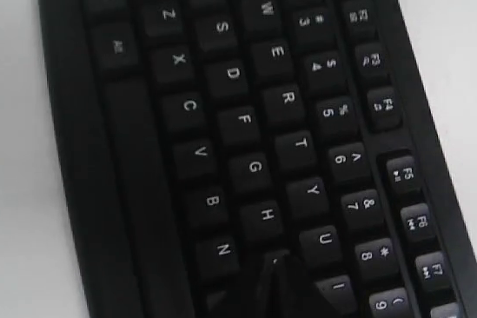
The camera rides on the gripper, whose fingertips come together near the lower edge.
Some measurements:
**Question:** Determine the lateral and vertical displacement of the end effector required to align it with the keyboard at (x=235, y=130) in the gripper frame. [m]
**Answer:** Move 0.013 m left and 0.038 m up.

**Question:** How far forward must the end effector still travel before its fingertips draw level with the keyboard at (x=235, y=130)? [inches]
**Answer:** 2.4 in forward.

